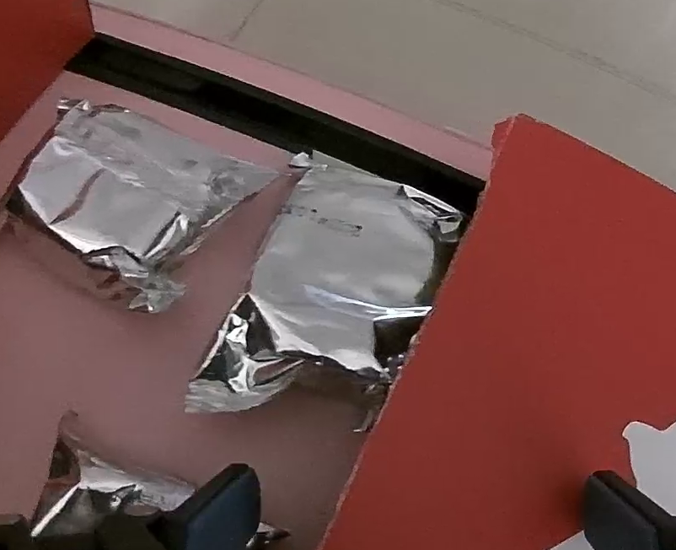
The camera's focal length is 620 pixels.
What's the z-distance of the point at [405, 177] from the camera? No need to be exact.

24 cm

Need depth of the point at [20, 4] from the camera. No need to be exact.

20 cm

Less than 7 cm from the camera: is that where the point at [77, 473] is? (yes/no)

no

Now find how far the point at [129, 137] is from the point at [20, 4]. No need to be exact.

8 cm

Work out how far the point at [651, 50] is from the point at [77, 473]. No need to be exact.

79 cm

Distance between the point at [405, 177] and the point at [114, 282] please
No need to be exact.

12 cm

